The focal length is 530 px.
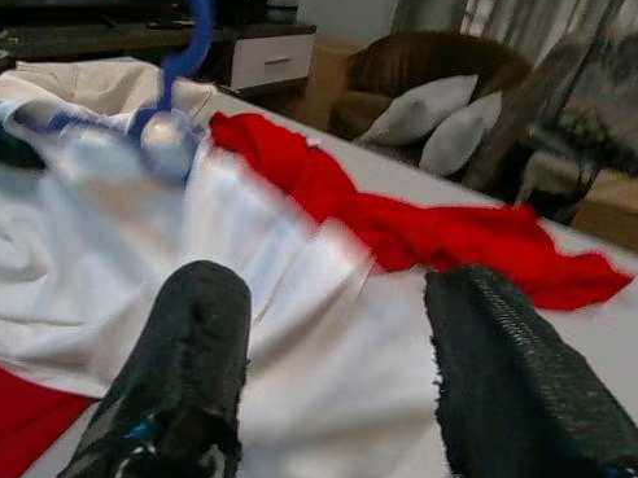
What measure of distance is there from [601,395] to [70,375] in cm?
34.6

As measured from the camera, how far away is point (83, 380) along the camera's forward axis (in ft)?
1.112

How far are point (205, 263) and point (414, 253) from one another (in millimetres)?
519

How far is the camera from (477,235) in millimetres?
618

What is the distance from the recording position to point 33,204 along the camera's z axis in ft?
1.041

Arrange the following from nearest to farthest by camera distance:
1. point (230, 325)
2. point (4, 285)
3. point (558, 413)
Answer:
point (558, 413) < point (230, 325) < point (4, 285)

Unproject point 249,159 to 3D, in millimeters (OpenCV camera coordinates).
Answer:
(-77, -87, 578)

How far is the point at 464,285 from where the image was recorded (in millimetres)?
87

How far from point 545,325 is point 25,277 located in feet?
1.117

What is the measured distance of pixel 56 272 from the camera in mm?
321

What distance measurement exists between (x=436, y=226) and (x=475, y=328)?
55.0 centimetres

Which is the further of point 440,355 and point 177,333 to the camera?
point 440,355

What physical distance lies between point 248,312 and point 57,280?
0.274 metres

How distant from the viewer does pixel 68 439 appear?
0.331m

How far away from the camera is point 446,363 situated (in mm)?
87

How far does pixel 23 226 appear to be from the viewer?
322 mm

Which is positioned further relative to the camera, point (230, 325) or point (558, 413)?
point (230, 325)

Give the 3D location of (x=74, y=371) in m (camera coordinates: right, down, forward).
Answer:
(-0.160, 0.087, 0.335)

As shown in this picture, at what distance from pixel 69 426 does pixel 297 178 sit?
1.057 ft

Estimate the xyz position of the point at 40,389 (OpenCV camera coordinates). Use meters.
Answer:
(-0.184, 0.099, 0.336)

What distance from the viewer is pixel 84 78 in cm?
73.9

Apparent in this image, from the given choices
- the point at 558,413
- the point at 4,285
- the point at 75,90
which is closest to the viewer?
the point at 558,413
